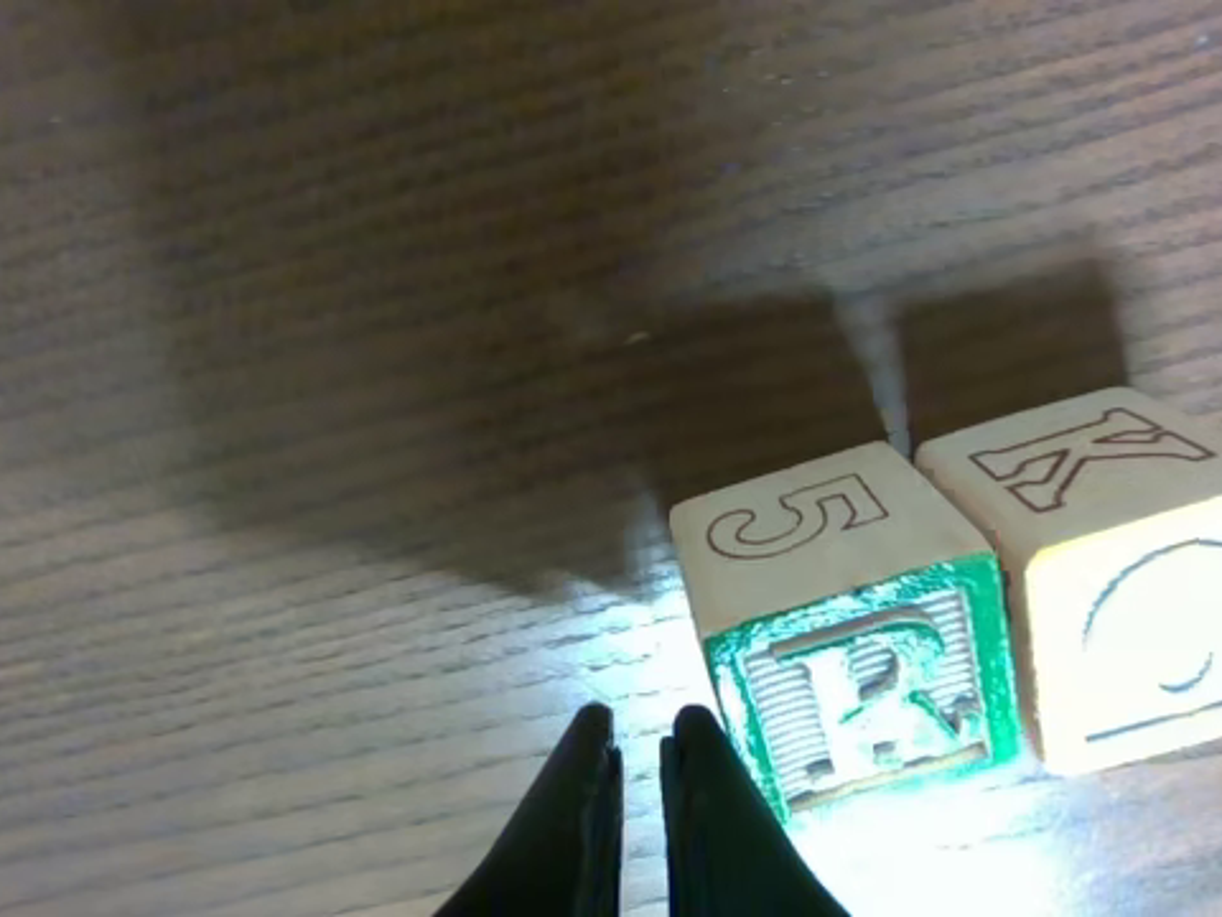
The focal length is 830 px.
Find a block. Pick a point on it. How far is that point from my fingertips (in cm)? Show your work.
Where the fingertips would meet: pixel (626, 752), depth ~ 9.5 cm
Block: pixel (1151, 523), depth ~ 7.9 cm
Forward = object depth - fingertip depth = 7.9 - 9.5 = -1.6 cm
Right of the fingertips ~ 5.0 cm
Down from the fingertips ~ -2.8 cm
Distance = sqrt(forward**2 + right**2 + down**2) = sqrt((-1.6)**2 + 5.0**2 + (-2.8)**2) = 5.9 cm
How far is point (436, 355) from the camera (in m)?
0.099
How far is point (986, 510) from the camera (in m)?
0.088
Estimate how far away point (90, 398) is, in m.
0.099
